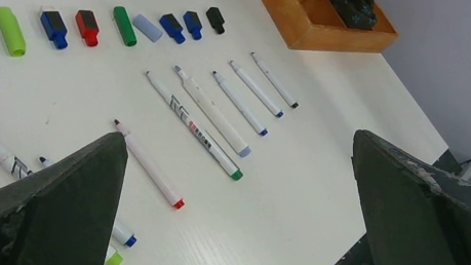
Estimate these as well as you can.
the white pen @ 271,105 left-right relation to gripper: right
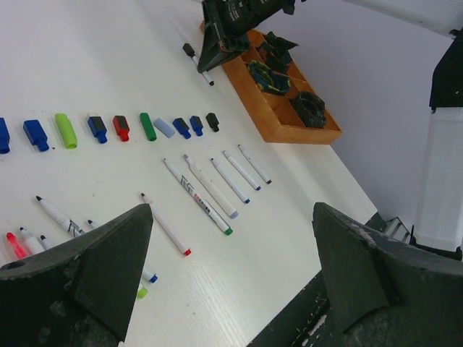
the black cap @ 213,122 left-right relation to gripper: left
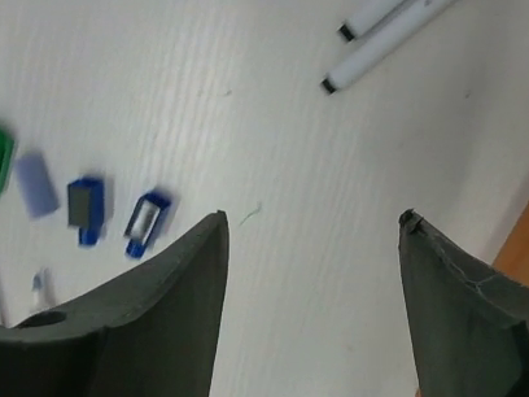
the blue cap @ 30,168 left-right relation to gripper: left
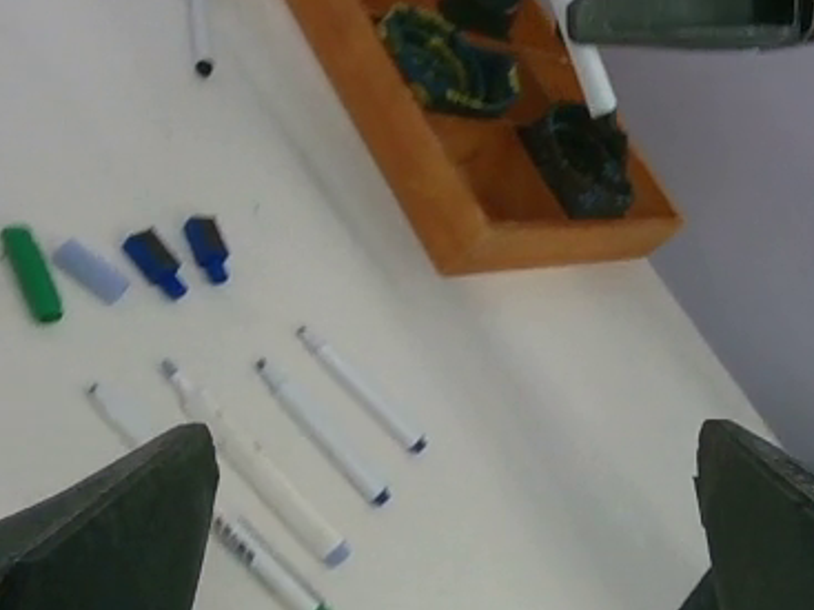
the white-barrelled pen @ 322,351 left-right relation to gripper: left
